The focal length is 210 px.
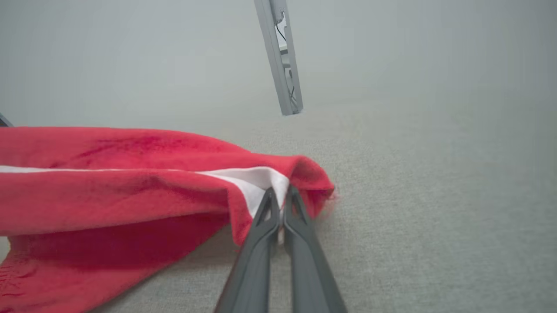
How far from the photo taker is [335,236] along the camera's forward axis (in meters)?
0.166

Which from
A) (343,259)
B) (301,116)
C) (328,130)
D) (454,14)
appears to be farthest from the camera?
(454,14)

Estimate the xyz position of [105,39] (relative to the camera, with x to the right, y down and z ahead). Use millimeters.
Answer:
(-456, -355, 545)

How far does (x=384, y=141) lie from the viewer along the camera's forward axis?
24.8cm

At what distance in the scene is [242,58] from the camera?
1.870ft

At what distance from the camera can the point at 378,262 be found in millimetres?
145

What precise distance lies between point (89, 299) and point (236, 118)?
58.0 cm

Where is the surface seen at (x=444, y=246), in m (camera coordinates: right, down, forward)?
(0.114, 0.050, 0.144)

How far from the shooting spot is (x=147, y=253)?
0.174 meters

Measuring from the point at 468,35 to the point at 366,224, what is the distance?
0.637 metres

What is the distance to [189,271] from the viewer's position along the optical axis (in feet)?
0.549

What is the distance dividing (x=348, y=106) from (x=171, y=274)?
32.8 centimetres

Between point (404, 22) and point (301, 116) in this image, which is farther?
point (404, 22)

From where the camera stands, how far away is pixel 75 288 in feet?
0.520

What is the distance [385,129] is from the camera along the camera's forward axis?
10.52 inches

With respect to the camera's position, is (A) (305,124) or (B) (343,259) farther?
(A) (305,124)

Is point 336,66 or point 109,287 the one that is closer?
point 109,287

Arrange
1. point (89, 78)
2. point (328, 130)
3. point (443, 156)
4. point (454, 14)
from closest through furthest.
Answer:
1. point (443, 156)
2. point (328, 130)
3. point (454, 14)
4. point (89, 78)

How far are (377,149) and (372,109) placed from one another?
0.371 feet

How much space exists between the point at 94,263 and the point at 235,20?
57.1cm

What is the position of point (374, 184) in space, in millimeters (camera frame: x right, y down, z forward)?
(89, 11, 199)

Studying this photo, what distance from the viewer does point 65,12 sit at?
1.661 ft

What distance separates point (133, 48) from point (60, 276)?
614 millimetres
